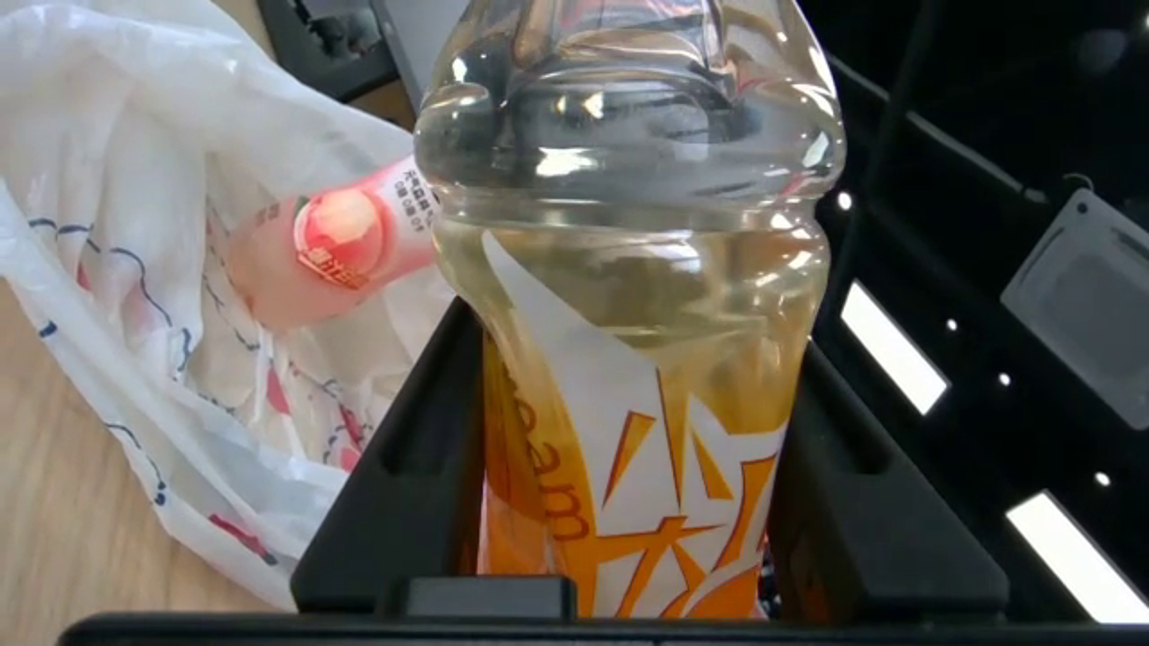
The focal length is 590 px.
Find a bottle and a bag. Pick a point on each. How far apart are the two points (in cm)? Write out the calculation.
Bottle: pixel (342, 239), depth: about 31.4 cm
Bag: pixel (166, 133), depth: about 27.2 cm
Difference in the image plane: about 8.1 cm
Depth difference = 31.4 - 27.2 = 4.2 cm
Straight-line distance = sqrt(difference in the image plane^2 + depth difference^2) = sqrt(8.1^2 + 4.2^2) = 9.1 cm
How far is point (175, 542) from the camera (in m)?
0.194
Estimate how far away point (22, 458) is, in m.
0.158
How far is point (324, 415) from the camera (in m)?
0.347
